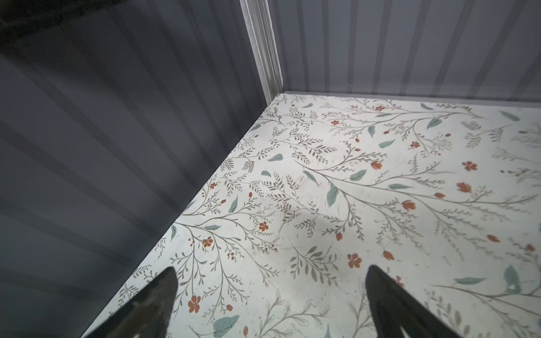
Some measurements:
(1) Say the depth of pixel 69,280. Give it in centimeters.
Solution: Approximately 27.0 cm.
(2) How far does the camera sit from pixel 480,314? Give it in centimeters.
Solution: 17.6 cm.
(3) distance from camera to pixel 105,197? Give it in centimeters.
Solution: That's 28.5 cm.
(4) Which is further off, pixel 257,209 or pixel 162,207?
Solution: Pixel 162,207, I'd say.
(5) How far into the scene is pixel 293,198, counting from the camera? Give it in centimeters.
Solution: 30.5 cm or so.
(6) depth of pixel 384,194
Give it in centimeters.
Solution: Close to 27.2 cm.
